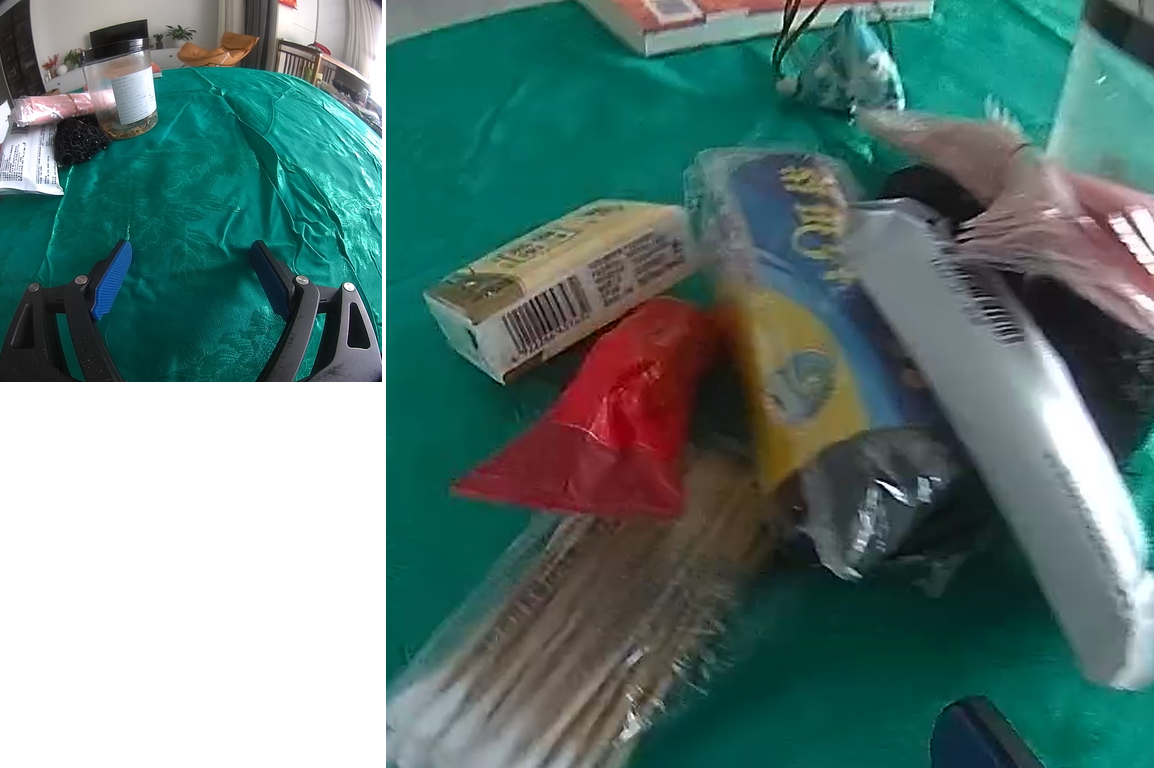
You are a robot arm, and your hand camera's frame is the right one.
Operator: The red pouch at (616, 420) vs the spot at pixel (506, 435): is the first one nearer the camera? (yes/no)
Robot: Yes
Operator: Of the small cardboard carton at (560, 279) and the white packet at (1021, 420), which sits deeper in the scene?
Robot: small cardboard carton
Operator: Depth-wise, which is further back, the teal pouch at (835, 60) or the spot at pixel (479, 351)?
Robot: teal pouch at (835, 60)
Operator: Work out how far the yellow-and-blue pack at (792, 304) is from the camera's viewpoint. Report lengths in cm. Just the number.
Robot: 16.8
